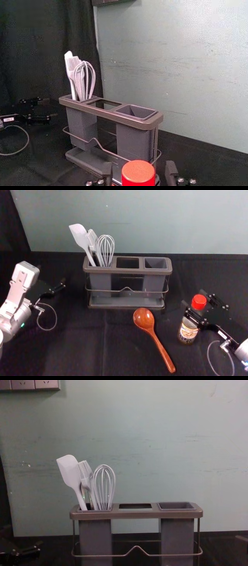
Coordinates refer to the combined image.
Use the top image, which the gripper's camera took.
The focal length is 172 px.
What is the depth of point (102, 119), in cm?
66.9
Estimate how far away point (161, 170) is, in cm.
39.9
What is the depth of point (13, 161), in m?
0.426
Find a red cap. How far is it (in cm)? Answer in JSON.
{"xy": [139, 181], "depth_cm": 13.5}
